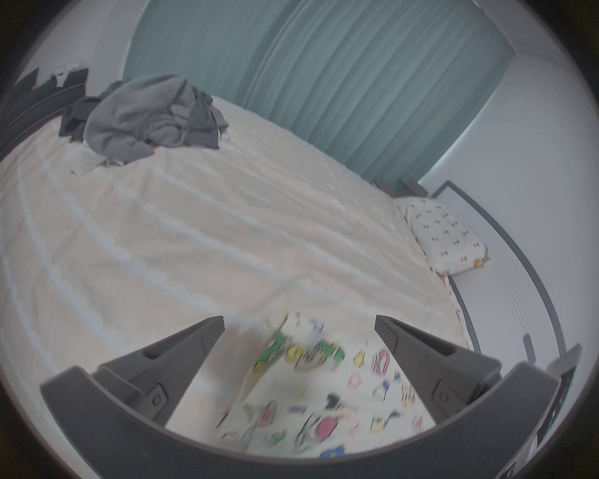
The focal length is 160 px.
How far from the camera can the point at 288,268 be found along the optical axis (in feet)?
0.786

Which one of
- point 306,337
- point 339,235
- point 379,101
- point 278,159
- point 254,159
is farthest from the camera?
point 379,101

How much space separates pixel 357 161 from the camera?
1.299 meters

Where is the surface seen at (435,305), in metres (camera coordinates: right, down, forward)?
(0.479, 0.230, 0.434)

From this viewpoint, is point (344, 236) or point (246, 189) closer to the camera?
point (246, 189)

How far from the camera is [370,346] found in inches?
7.90

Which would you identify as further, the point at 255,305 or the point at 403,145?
the point at 403,145

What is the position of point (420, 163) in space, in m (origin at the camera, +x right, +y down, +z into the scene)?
(1.173, -0.727, 1.232)

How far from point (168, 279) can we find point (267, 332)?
12.4 centimetres

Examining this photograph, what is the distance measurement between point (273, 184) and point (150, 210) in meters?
0.265

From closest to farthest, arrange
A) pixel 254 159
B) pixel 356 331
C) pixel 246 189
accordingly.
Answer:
pixel 356 331
pixel 246 189
pixel 254 159

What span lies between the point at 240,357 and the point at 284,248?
6.65 inches

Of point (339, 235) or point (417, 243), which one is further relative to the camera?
point (417, 243)

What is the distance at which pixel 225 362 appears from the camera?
0.124 m

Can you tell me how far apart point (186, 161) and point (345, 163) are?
1.332 m

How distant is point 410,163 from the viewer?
124.6 centimetres

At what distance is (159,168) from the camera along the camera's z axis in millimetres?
226

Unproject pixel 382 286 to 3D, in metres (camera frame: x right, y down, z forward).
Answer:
(0.189, 0.107, 0.332)

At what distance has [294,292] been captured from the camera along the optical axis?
8.50 inches

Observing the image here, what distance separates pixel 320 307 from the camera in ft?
0.719

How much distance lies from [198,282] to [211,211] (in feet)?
0.396

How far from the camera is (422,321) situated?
0.332 m

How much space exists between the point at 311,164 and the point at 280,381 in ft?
2.305
